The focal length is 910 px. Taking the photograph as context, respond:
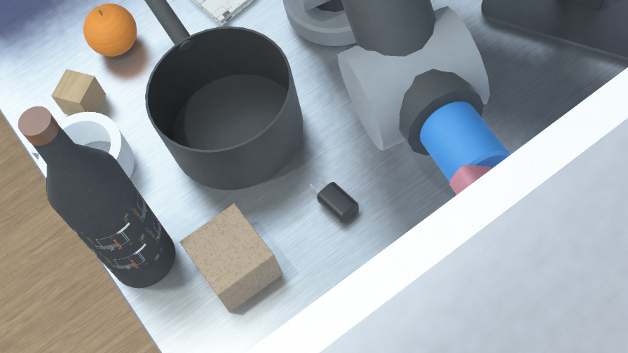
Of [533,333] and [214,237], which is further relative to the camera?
[214,237]

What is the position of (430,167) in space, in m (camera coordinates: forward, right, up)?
(1.044, 0.134, 0.010)

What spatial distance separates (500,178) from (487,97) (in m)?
0.500

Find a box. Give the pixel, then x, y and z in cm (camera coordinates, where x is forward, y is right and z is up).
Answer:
[232,257], at (96.7, -8.7, -8.6)

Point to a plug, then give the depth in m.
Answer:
[336,201], 1.019 m

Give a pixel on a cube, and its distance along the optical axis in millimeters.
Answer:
(78, 93), 1119 millimeters

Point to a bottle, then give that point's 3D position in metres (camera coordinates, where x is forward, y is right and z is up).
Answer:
(100, 203), at (0.863, -0.203, -0.026)

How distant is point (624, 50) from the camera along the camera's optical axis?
1.067m

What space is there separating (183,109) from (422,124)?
1.238 feet

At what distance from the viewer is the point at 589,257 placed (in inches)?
22.37

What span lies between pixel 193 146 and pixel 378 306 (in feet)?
2.404

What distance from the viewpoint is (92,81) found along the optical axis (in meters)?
1.126

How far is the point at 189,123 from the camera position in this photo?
1119 mm

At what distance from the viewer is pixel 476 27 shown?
1.127 metres

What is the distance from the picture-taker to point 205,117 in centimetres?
112.0

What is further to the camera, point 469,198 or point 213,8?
point 213,8

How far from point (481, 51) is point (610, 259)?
0.542 m

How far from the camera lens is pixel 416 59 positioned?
2.849 feet

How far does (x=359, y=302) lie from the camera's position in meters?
0.398

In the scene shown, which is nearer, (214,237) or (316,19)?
(214,237)

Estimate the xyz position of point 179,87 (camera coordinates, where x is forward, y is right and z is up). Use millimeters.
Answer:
(1108, -165, 109)
